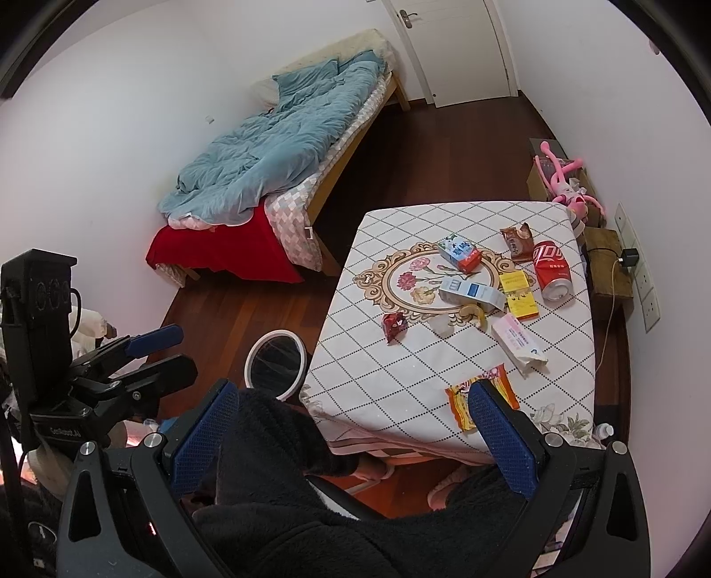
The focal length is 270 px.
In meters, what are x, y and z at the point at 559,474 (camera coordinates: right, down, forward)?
(0.056, 0.046, 0.047)

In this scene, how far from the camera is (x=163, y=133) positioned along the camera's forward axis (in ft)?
5.01

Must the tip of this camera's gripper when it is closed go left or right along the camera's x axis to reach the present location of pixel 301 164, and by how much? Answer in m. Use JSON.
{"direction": "left", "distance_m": 0.197}

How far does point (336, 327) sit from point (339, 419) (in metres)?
0.20

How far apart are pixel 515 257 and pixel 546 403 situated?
293 millimetres

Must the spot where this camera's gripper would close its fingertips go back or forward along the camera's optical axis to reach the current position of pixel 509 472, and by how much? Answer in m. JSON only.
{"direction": "back", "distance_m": 0.065}

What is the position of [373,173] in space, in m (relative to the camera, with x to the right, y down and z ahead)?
(0.128, -0.843, 1.655)

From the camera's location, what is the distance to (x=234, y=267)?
4.452ft

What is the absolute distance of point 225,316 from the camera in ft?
4.95

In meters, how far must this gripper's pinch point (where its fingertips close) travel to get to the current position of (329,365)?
0.43

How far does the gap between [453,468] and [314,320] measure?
0.83 metres

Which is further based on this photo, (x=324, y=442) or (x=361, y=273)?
(x=361, y=273)

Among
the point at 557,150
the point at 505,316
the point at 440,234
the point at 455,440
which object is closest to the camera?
the point at 455,440

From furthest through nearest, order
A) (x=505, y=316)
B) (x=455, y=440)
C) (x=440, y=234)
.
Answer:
(x=440, y=234), (x=505, y=316), (x=455, y=440)

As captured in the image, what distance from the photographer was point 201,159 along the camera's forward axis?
163.7 cm

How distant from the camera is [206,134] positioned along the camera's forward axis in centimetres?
189.2

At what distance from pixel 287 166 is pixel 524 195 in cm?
109.5

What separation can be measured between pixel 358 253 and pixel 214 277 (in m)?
1.52

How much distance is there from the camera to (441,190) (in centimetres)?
132.1

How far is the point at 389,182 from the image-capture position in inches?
60.24

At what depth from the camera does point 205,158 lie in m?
1.64

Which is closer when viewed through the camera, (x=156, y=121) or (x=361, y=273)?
(x=361, y=273)

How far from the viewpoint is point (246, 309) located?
1.45 metres

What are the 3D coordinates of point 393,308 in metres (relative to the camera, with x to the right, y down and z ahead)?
(0.082, 0.012, 0.557)

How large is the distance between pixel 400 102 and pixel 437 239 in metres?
2.28

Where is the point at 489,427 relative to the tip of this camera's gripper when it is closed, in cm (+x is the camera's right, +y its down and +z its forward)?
(4.9, 0.9, -4.5)

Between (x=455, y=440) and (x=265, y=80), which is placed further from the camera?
(x=265, y=80)
